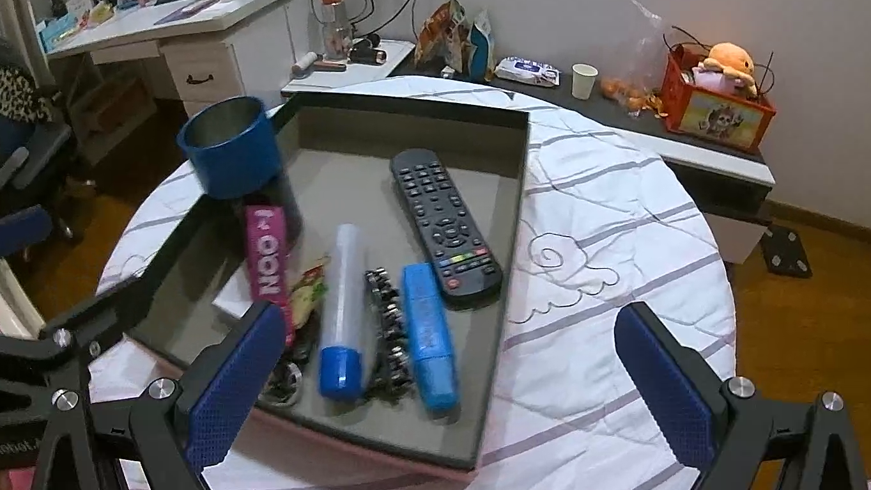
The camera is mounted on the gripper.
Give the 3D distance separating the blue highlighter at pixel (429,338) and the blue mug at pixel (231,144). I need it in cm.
roughly 16 cm

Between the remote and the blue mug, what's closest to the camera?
That would be the blue mug.

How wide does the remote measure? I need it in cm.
Around 4 cm, I'd say.

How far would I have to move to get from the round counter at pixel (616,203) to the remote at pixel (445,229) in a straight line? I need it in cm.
That's roughly 16 cm.

